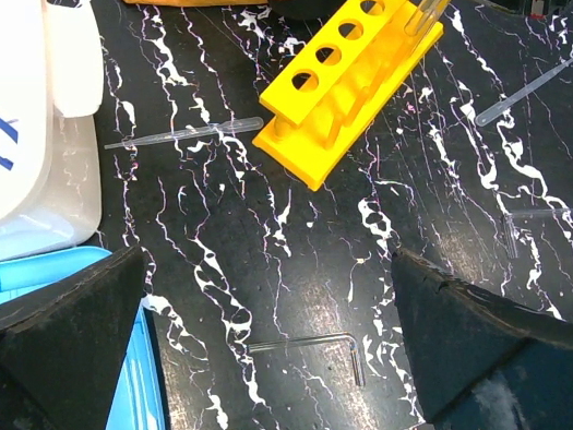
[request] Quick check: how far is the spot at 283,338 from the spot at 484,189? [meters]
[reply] 0.247
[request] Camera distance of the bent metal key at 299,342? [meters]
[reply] 0.379
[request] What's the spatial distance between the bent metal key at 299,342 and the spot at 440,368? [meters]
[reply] 0.281
